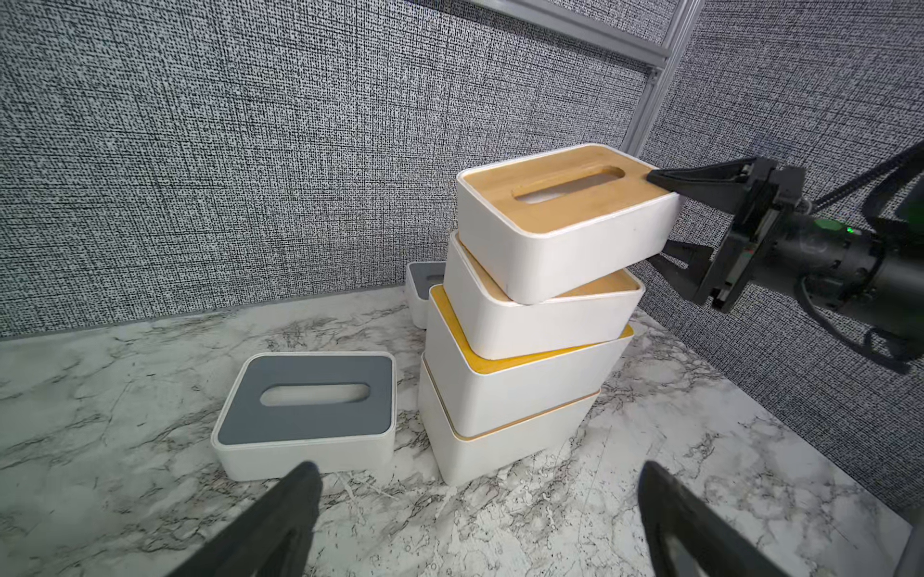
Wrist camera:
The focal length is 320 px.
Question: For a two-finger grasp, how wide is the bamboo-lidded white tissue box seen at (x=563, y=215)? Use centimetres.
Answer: The bamboo-lidded white tissue box seen at (x=563, y=215): about 17.8 cm.

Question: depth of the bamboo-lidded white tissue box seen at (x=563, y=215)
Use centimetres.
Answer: Roughly 23.8 cm from the viewpoint.

